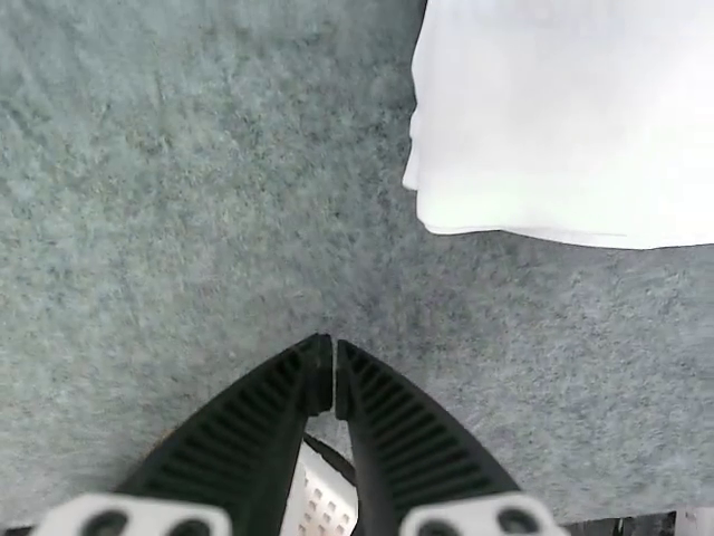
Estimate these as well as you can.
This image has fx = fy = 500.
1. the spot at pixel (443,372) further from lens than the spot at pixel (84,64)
yep
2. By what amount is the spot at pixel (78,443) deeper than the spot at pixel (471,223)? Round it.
4 in
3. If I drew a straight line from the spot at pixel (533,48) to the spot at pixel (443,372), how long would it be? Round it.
6 in
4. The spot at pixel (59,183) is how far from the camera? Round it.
8 in
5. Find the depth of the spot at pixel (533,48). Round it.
6 in
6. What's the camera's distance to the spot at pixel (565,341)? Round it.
9 in
